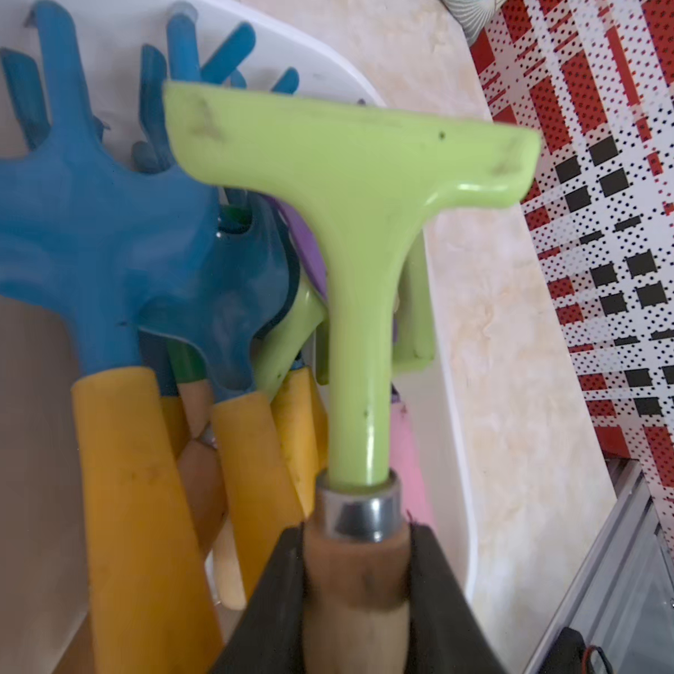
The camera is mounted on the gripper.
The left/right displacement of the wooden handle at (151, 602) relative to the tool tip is 42mm to the left.
